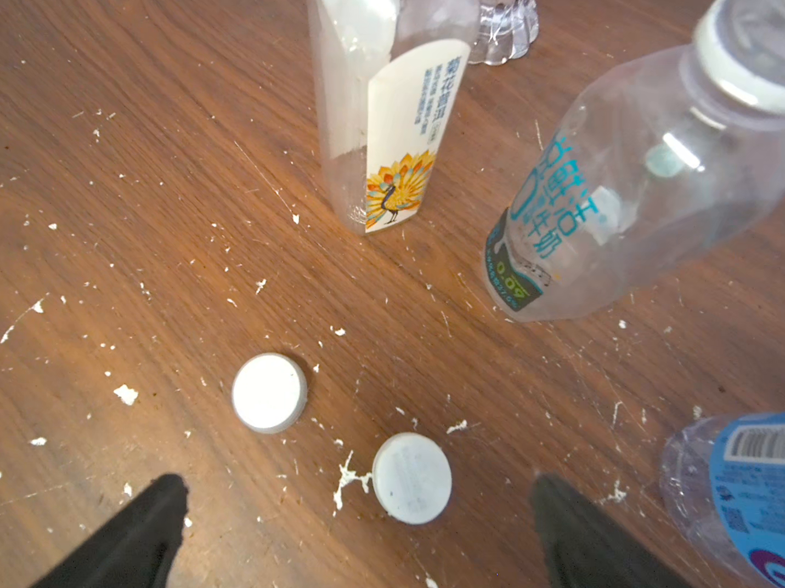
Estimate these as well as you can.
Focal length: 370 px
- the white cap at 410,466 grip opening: 0.041 meters
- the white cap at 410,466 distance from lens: 0.195 meters
